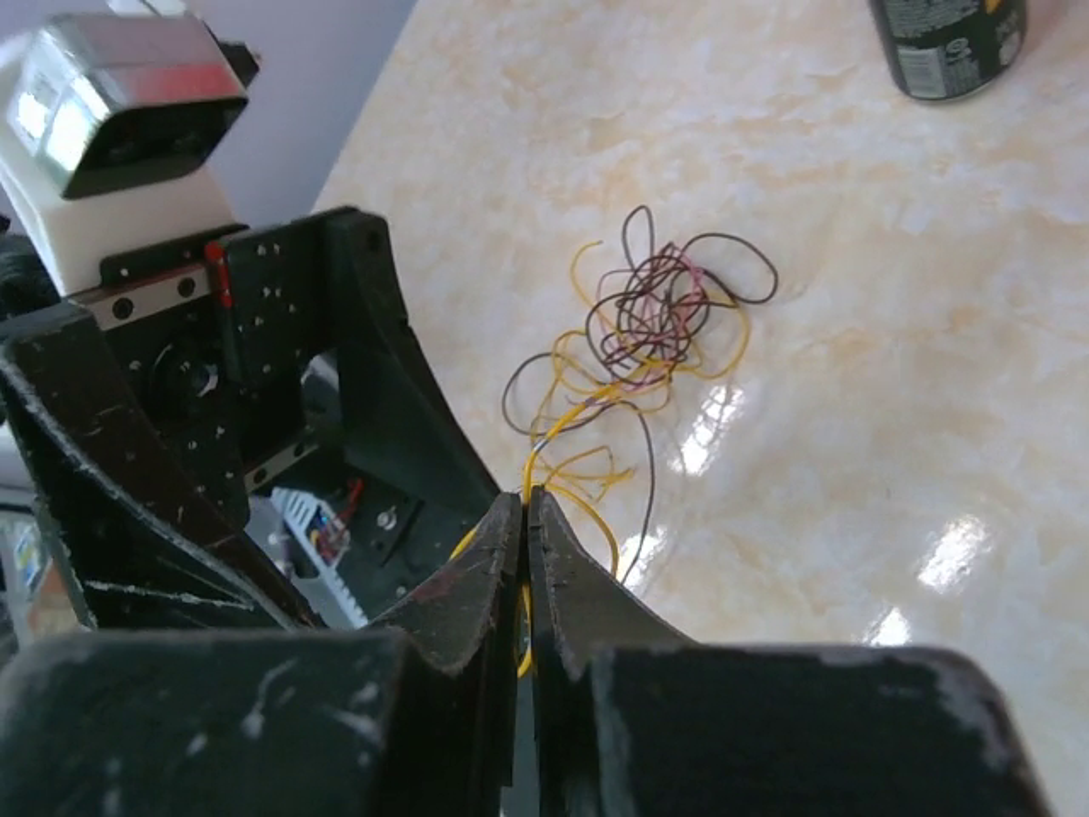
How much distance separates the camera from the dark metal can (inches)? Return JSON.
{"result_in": 11.2}

